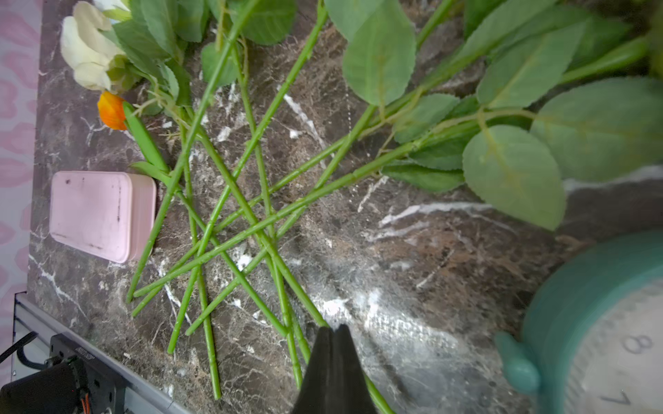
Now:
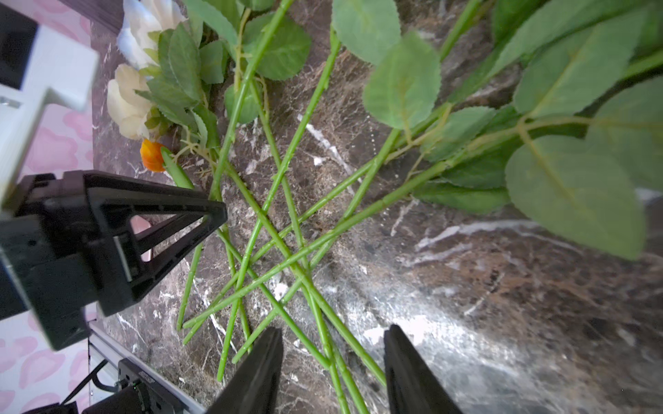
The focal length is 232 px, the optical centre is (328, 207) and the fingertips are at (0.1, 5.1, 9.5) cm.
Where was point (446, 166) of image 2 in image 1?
[413, 146]
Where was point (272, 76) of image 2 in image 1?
[256, 39]
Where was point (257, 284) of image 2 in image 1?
[219, 250]
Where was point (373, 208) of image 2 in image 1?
[343, 180]
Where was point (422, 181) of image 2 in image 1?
[391, 159]
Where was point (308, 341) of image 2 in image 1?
[269, 312]
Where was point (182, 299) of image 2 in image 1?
[135, 270]
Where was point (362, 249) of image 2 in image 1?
[329, 224]
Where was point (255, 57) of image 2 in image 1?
[241, 17]
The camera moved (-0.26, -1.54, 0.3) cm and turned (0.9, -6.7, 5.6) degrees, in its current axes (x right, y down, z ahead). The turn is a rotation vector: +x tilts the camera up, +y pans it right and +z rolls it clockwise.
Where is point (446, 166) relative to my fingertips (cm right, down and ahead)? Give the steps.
Match in image 1: (413, 146)
Lens distortion: small
With the camera's turn undone = (413, 146) rotated by (-0.9, 6.7, -5.6) degrees = (438, 137)
Shift in y = 137 - 166 = -29 px
Pixels from centre = 137 - 207 = -70 px
Depth = (focal length × move down - pixels from centre × move ahead) / shift = (232 × (-1.54) - (-70) × 0.3) / (-29) = (-357.28 - (-21)) / (-29) = -336.28 / (-29) = 11.6 cm
Right of the camera = (x - centre x) × depth / focal length = (446 - 328) × 11.6 / 232 = 5.9 cm
Down from the camera = (y - centre y) × depth / focal length = (166 - 207) × 11.6 / 232 = -2.0 cm
Offset = (right, down, depth) - fingertips = (5.9, -2.0, 11.6) - (0.1, 5.1, 9.5) = (5.8, -7.1, 2.1) cm
Between the fingers? no
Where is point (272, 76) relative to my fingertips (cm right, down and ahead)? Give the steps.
Match in image 1: (256, 39)
Lens distortion: small, but non-square pixels can throw off triangulation
Depth by eye ≈ 15.7 cm
Right of the camera ≈ -3.8 cm
Down from the camera ≈ -8.3 cm
Offset = (right, down, depth) - fingertips = (-3.8, -8.3, 15.7) - (0.1, 5.1, 9.5) = (-3.9, -13.4, 6.2) cm
Between the fingers? no
